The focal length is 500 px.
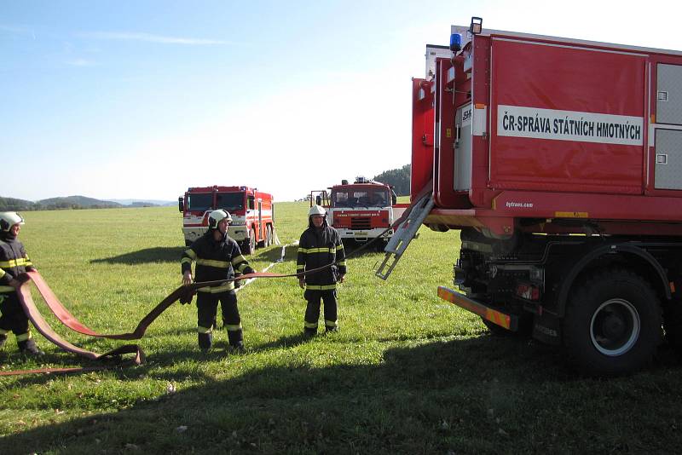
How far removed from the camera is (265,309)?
886 cm

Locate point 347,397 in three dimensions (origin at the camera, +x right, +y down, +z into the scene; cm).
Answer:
(6, 163, 482)

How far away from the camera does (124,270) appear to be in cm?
1506

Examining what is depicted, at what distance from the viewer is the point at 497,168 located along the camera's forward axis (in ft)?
16.3

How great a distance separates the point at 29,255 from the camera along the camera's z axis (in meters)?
20.2

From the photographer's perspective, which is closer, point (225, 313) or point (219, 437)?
point (219, 437)

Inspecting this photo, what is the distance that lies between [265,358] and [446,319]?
3.13 m

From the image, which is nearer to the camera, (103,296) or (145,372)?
(145,372)

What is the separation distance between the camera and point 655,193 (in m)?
5.25

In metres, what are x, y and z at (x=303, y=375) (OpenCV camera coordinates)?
(-0.40, 1.56, 5.32)

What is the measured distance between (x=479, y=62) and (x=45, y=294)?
18.2 ft

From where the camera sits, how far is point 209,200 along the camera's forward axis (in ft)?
59.7

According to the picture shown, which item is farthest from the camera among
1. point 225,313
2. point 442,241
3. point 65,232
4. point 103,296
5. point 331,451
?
point 65,232

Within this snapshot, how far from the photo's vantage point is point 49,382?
5.32 meters

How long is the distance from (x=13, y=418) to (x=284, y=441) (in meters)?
2.53

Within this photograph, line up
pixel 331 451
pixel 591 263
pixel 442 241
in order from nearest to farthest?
1. pixel 331 451
2. pixel 591 263
3. pixel 442 241

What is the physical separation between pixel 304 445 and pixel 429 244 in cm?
1733

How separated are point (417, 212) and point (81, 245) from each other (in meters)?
23.0

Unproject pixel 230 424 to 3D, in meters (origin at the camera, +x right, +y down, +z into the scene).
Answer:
(-0.92, 1.64, 4.18)

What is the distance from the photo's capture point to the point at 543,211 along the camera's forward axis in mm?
4957

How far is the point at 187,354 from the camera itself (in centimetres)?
629

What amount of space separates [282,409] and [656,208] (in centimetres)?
425

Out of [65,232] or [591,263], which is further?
[65,232]
